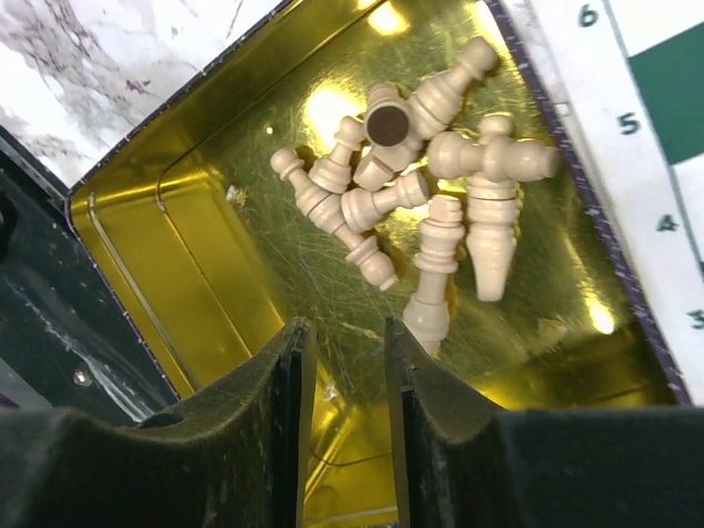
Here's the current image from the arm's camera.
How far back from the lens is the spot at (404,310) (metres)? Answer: 0.20
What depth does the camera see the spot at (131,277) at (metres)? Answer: 0.20
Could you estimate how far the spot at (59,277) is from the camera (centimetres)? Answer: 29
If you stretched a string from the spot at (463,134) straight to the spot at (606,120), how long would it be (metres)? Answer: 0.05
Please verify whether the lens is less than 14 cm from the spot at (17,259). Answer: no
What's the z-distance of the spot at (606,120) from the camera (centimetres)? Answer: 15
